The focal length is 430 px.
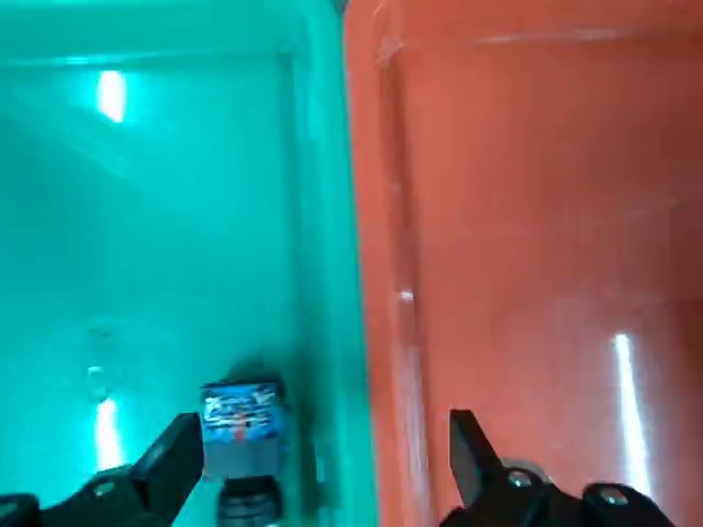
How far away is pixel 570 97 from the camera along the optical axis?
0.233 metres

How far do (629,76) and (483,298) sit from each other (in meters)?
0.151

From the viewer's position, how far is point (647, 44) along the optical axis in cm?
23.7

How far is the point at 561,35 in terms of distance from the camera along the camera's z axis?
9.20 inches

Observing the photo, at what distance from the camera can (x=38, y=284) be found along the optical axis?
214mm

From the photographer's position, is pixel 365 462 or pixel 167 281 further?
pixel 167 281

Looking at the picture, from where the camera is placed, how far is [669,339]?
0.219 metres

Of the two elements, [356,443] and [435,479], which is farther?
[435,479]

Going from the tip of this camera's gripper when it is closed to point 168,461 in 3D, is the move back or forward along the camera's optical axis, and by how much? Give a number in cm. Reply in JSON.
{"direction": "back", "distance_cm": 4.1}

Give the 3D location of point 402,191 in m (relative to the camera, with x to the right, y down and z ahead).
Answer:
(0.026, -0.039, 0.224)

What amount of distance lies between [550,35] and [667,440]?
22.2 centimetres

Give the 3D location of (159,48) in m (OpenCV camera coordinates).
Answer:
(-0.103, -0.116, 0.226)

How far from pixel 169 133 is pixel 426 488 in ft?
0.734

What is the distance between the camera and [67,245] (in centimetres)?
21.7

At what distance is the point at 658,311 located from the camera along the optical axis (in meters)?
0.220

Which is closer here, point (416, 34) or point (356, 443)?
point (356, 443)

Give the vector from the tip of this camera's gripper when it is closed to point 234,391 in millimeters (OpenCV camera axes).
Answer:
(-43, 0, 30)

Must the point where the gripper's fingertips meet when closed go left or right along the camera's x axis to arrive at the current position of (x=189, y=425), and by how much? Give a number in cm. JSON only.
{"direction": "left", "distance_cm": 4.1}

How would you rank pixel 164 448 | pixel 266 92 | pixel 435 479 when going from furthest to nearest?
pixel 266 92 → pixel 435 479 → pixel 164 448

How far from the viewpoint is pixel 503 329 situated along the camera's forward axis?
0.217m

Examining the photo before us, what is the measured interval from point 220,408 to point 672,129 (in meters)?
0.275

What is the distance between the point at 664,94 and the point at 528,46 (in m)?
0.080

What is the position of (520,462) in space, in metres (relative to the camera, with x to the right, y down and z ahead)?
(0.083, 0.098, 0.210)

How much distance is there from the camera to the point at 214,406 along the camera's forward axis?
0.602 ft

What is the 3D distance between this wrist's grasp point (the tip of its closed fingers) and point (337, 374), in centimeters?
3.3

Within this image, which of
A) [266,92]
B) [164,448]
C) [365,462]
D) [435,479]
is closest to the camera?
[164,448]

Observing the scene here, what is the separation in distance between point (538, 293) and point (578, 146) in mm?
84
